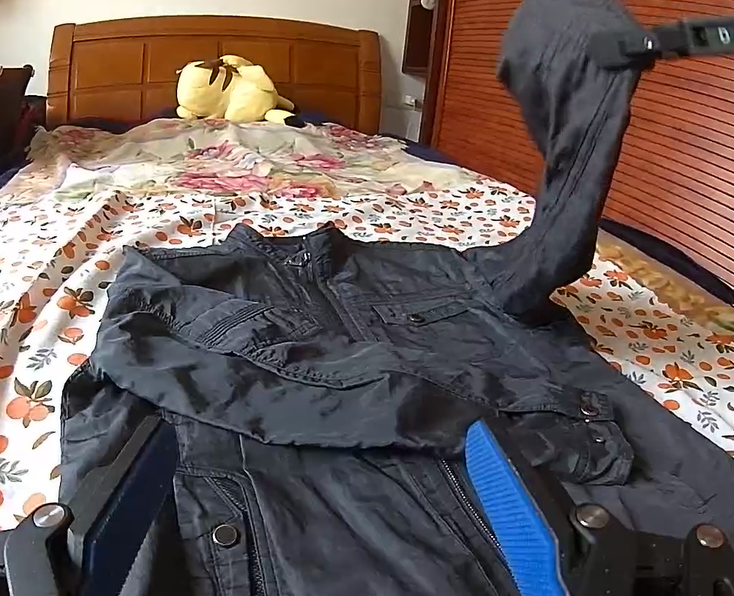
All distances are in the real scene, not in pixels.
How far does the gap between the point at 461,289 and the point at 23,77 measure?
1.460 meters

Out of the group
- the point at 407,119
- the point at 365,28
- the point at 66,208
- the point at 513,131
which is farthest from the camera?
the point at 407,119

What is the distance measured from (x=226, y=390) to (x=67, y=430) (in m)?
0.129

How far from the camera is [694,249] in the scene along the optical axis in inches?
31.71

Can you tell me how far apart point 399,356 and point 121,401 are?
0.237 m

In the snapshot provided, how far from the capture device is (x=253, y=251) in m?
0.596

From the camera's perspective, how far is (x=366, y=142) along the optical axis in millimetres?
1649

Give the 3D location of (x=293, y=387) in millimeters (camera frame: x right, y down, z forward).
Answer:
(-59, 72, 355)

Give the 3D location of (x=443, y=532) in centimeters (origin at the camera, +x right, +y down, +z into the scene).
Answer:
(4.7, 13.6, 23.6)

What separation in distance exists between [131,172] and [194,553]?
1061 mm

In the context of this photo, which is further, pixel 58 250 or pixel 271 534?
pixel 58 250

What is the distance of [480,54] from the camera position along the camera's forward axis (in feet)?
4.685

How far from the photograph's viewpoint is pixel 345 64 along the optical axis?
5.953ft

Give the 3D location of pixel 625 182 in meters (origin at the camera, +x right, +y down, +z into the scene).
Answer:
(0.647, -0.286, 0.964)

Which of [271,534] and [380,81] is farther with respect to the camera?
[380,81]

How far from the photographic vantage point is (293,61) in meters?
1.717

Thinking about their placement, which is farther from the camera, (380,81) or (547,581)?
(380,81)

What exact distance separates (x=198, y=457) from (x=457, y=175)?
0.980 m

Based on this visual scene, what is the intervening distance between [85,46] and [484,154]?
161.2cm

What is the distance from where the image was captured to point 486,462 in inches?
4.19

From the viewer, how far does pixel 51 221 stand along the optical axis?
0.664 meters

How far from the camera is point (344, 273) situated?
58.8 centimetres

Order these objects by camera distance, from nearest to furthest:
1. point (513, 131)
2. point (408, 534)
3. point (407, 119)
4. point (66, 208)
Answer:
1. point (408, 534)
2. point (66, 208)
3. point (513, 131)
4. point (407, 119)
